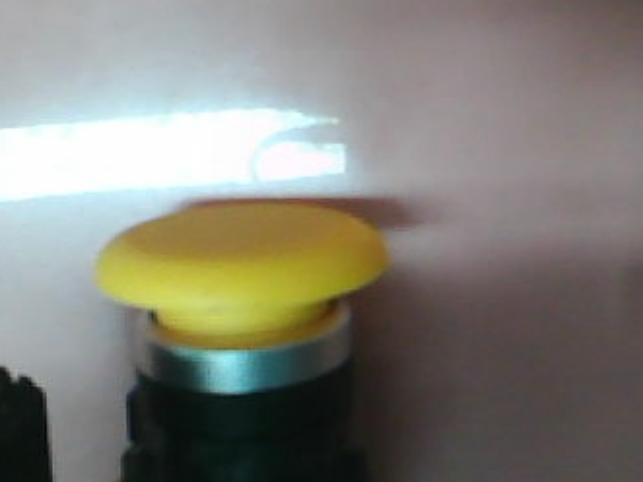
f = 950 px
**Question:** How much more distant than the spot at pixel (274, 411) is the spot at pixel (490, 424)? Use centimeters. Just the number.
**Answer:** 3.3

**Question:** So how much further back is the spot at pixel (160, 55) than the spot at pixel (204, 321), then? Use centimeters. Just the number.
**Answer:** 2.9

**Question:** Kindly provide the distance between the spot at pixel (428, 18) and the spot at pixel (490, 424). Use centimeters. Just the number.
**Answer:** 6.6

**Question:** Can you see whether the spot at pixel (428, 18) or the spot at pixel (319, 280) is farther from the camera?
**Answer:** spot at pixel (428, 18)

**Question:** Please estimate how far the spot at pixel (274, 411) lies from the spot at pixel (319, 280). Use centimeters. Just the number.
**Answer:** 1.7

